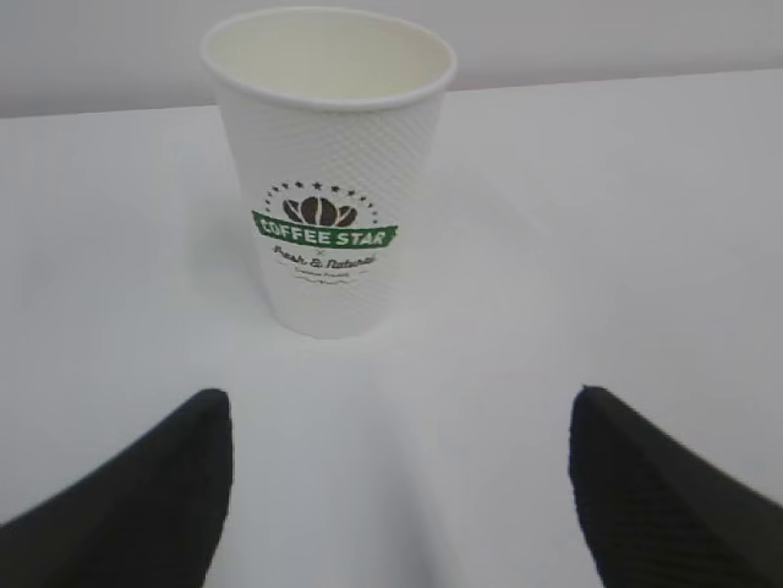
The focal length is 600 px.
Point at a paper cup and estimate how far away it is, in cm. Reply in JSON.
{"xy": [306, 165], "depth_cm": 19.6}
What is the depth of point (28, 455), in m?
0.210
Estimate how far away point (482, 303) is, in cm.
28.8
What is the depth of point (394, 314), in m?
0.278
